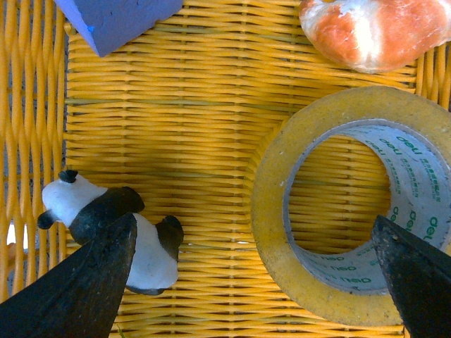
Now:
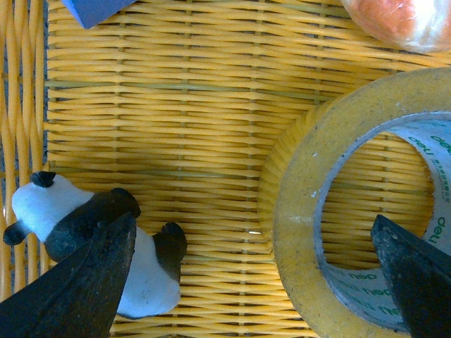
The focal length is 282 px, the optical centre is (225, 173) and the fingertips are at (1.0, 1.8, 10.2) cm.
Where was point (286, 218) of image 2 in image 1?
[261, 203]
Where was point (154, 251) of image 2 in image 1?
[157, 235]
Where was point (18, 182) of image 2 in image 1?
[42, 182]
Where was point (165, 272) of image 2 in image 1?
[166, 252]
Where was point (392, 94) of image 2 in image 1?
[338, 106]
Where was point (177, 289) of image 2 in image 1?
[175, 267]
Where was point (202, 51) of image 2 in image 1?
[195, 73]
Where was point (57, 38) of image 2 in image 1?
[75, 64]
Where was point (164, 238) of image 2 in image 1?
[164, 227]
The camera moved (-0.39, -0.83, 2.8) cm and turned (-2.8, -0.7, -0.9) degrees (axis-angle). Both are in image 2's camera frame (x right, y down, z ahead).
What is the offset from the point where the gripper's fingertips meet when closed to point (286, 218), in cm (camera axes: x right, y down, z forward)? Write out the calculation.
In image 1: (261, 203)
Lens distortion: small
Corrected for the turn = (261, 203) rotated by (2.8, 0.7, 0.9) degrees = (264, 190)
Parallax in y = 190 - 218 = -28 px
Pixels from centre = 190 - 173 = 17 px
Depth = (focal length × move down - pixels from centre × move ahead) / parallax = (282 × (-0.83) - 17 × 2.8) / (-28) = (-234.06 - 47.6) / (-28) = -281.66 / (-28) = 10.1 cm
Right of the camera = (x - centre x) × depth / focal length = (286 - 225) × 10.1 / 282 = 2.2 cm
Down from the camera = (y - centre y) × depth / focal length = (218 - 173) × 10.1 / 282 = 1.6 cm
From the fingertips = (right, down, depth) - fingertips = (2.2, 1.6, 10.1) - (1.0, 1.8, 10.2) = (1.2, -0.2, -0.1) cm
Between the fingers? yes
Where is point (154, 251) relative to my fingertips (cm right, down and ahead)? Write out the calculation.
In image 1: (157, 235)
Lens distortion: small
Corrected for the turn = (157, 235) rotated by (2.8, 0.7, 0.9) degrees = (160, 220)
Parallax in y = 220 - 251 = -31 px
Pixels from centre = 220 - 173 = 47 px
Depth = (focal length × move down - pixels from centre × move ahead) / parallax = (282 × (-0.83) - 47 × 2.8) / (-31) = (-234.06 - 131.6) / (-31) = -365.66 / (-31) = 11.8 cm
Right of the camera = (x - centre x) × depth / focal length = (154 - 225) × 11.8 / 282 = -3.0 cm
Down from the camera = (y - centre y) × depth / focal length = (251 - 173) × 11.8 / 282 = 3.3 cm
From the fingertips = (right, down, depth) - fingertips = (-3.0, 3.3, 11.8) - (1.0, 1.8, 10.2) = (-4.0, 1.5, 1.6) cm
Between the fingers? no
